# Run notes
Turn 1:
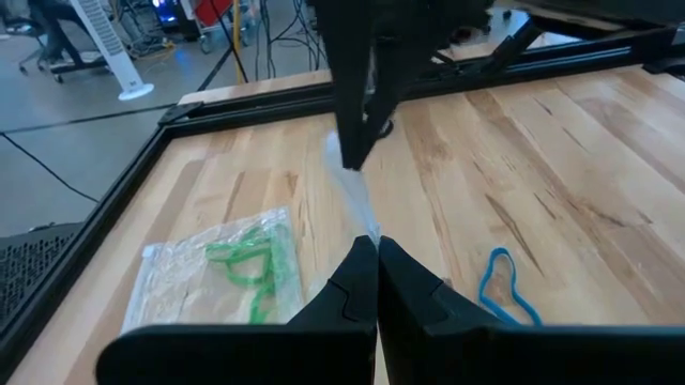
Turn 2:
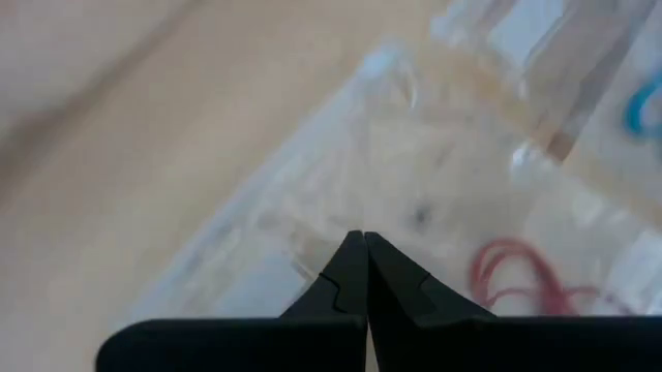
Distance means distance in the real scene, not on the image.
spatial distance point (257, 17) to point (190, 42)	3.0 cm
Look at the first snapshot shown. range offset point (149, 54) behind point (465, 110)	324.2 cm
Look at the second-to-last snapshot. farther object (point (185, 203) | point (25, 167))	point (25, 167)
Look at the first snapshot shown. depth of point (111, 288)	33.2 cm
